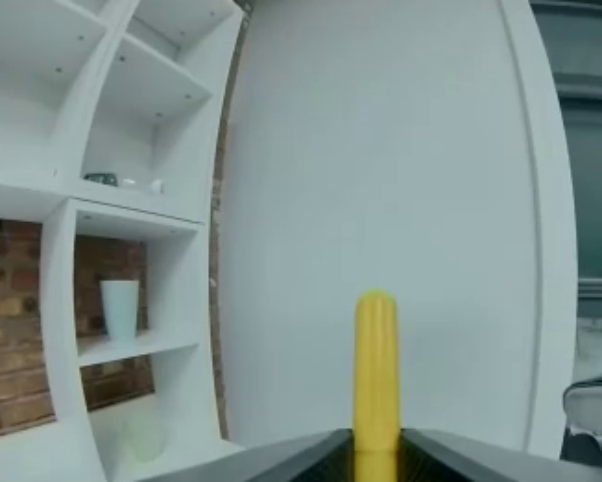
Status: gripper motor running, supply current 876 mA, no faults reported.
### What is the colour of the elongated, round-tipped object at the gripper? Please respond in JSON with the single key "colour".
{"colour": "yellow"}

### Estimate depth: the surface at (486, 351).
In camera coordinates, the surface at (486, 351) has a depth of 56.8 centimeters.

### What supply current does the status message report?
876 mA

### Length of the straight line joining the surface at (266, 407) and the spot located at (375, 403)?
The distance of the surface at (266, 407) from the spot located at (375, 403) is about 98.0 centimeters.

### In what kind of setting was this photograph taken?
Indoors, beside shelving and a brick wall.

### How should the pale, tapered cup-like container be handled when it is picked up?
Grip the sides gently, keeping it upright.

